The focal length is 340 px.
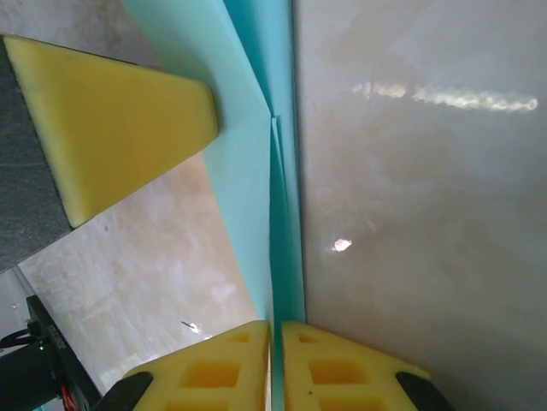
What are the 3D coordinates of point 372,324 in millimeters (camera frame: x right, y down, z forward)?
(21, 25, 73)

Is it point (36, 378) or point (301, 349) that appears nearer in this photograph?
point (301, 349)

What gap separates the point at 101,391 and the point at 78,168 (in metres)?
0.288

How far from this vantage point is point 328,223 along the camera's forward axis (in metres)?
0.075

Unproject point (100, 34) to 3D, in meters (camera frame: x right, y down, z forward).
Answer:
(-0.068, -0.068, 0.129)

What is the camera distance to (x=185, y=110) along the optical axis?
77 mm

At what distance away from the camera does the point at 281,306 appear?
0.288 feet

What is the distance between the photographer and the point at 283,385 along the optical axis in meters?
0.090

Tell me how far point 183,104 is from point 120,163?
0.021 m

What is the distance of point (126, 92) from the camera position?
6.5 centimetres

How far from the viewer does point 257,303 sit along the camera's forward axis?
97 millimetres

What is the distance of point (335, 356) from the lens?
70 mm

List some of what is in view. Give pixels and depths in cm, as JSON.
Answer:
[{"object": "stacked layers", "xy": [257, 163], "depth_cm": 8.2}]

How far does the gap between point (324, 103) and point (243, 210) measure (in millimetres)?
36

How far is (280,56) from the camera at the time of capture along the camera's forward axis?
70 mm

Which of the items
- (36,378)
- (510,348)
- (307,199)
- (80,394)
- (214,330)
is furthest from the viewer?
(36,378)

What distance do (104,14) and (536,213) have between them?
0.478 ft

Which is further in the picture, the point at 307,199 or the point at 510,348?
the point at 307,199
